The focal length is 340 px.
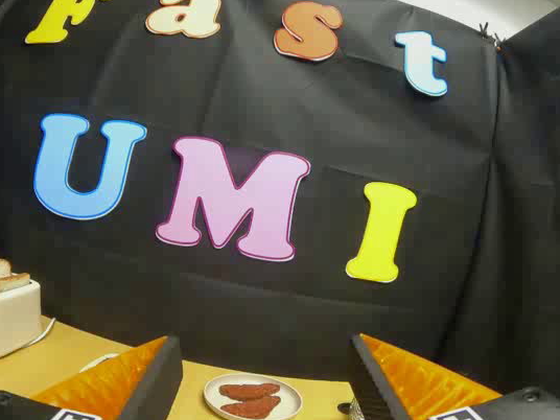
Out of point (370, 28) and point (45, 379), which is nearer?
point (45, 379)

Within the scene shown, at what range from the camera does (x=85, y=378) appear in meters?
0.092

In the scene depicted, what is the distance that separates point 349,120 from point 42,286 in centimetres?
100.6

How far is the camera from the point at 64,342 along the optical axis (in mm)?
654

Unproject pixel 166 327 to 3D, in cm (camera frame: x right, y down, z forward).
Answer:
(-28.5, 34.3, 78.8)

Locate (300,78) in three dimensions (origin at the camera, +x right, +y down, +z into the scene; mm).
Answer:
(57, -414, 880)

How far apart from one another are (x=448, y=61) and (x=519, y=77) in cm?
26.6

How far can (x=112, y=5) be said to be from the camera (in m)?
0.836

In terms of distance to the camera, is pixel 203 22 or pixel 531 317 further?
pixel 203 22

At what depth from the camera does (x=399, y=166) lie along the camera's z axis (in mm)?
889

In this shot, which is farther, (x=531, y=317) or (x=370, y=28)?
(x=370, y=28)

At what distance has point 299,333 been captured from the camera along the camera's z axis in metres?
0.822

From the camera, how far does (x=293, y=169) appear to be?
33.50 inches

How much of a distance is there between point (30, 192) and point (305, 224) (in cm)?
76.9

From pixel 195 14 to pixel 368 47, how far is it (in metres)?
0.545

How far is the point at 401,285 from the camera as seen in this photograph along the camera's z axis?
0.865 meters

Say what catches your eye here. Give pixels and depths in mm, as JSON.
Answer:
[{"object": "round white plate", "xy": [253, 399], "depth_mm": 595}]

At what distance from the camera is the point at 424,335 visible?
2.849ft
